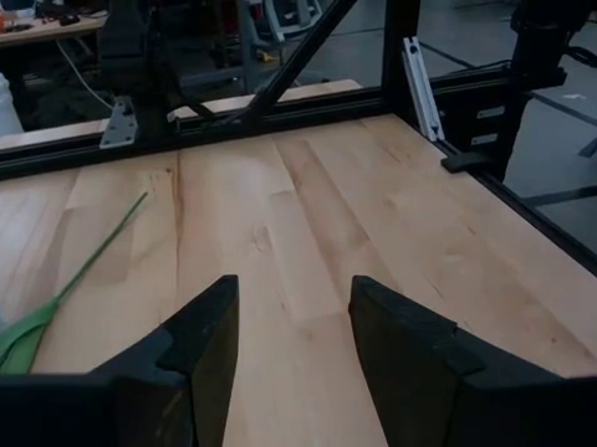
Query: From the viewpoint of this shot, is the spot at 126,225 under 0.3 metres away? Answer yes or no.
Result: no
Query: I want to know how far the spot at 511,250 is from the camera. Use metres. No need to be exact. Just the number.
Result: 0.37
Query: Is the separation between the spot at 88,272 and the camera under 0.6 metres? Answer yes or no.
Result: yes
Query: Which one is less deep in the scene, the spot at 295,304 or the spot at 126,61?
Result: spot at 295,304
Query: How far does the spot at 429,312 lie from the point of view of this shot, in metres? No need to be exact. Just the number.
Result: 0.08
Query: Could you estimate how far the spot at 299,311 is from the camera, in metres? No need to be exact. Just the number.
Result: 0.32
